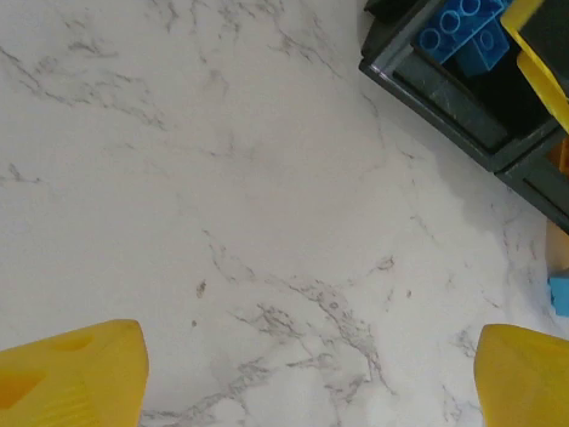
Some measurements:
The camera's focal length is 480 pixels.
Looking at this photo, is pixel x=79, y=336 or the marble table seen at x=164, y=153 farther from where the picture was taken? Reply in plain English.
From the camera's viewpoint, the farther of pixel x=79, y=336 and the marble table seen at x=164, y=153 is the marble table seen at x=164, y=153.
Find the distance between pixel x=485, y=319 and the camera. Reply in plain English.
From where the picture was taken, pixel x=485, y=319 is about 33.0cm away.
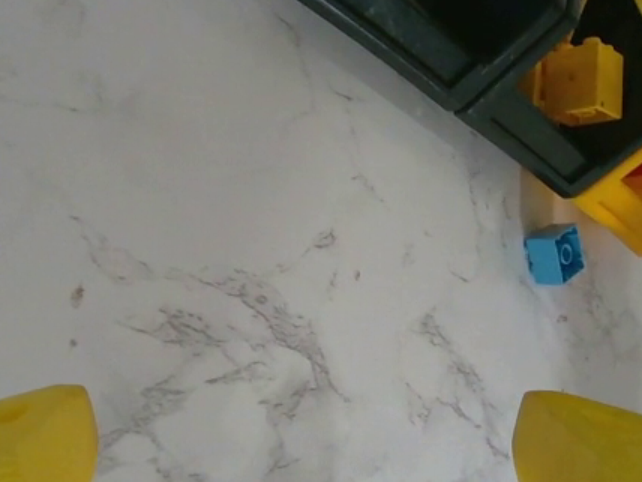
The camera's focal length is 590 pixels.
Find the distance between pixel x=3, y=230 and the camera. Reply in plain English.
From where the picture was taken, pixel x=3, y=230 is about 18.7cm away.
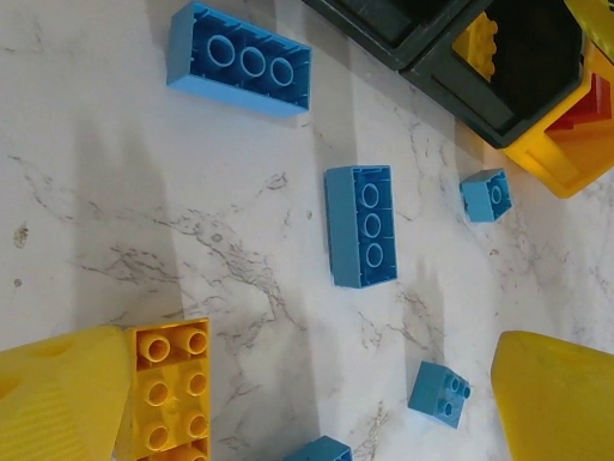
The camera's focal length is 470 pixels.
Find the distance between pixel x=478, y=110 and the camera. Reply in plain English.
From where the picture was taken, pixel x=478, y=110 is about 30.2cm away.
